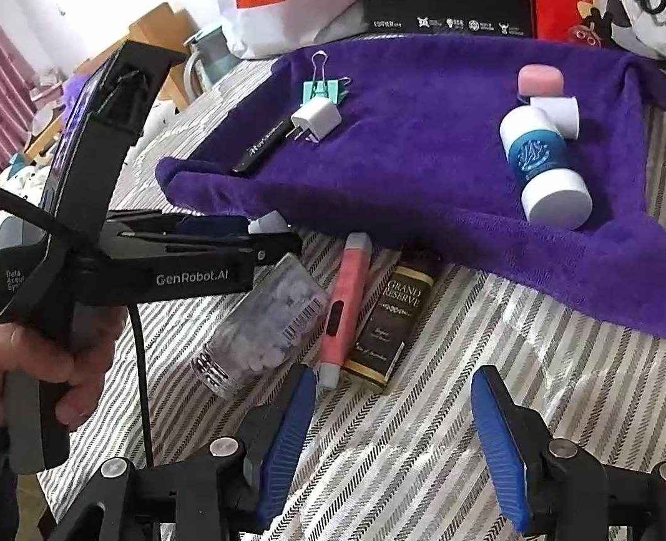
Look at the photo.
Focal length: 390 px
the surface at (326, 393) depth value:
185 mm.
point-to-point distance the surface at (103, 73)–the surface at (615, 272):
222 mm.
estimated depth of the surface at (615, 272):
129 mm.
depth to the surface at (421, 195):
230 mm.
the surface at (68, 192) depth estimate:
120 mm.
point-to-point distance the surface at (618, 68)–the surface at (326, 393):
297 mm.
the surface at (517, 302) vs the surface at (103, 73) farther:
The surface at (517, 302).
